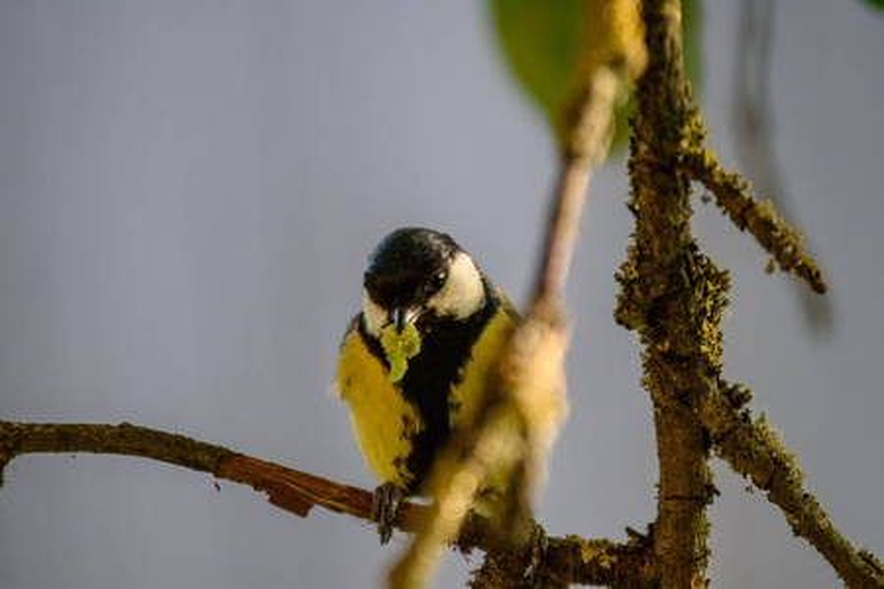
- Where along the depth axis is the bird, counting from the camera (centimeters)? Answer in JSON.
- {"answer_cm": 35.9}
